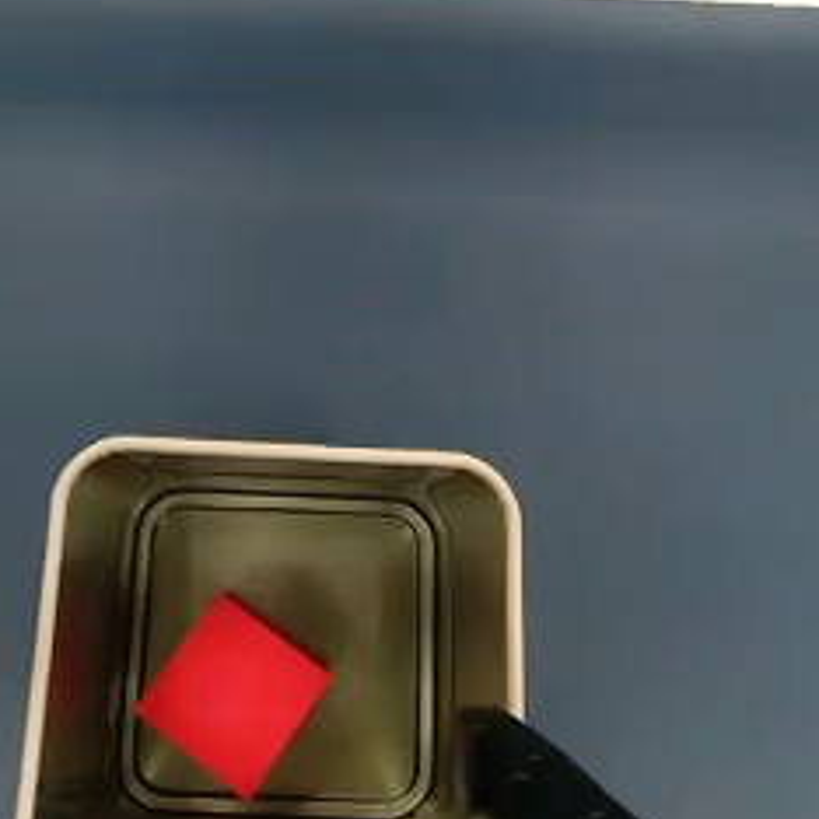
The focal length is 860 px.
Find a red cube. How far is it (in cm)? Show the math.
Position in the image: (236, 691)
Edge pixels: (190, 755), (279, 637)
Size in pixels = √((279 − 190)² + (755 − 637)²) = 148 px
True size ≈ 3.0 cm
Distance from the camera = focal length × true size ÷ size in pixels = 860 × 3.0 ÷ 148 = 17.4 cm
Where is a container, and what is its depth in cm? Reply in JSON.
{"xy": [376, 558], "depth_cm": 21.4}
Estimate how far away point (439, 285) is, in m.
0.239
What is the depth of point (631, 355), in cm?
24.1
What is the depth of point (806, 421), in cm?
24.4
